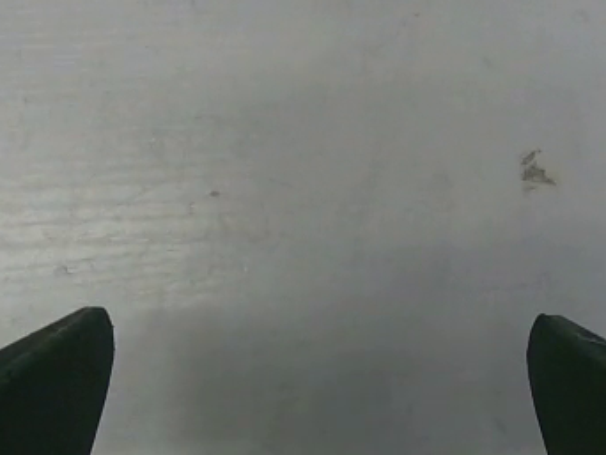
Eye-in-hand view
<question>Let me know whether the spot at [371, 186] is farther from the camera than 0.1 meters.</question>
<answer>yes</answer>
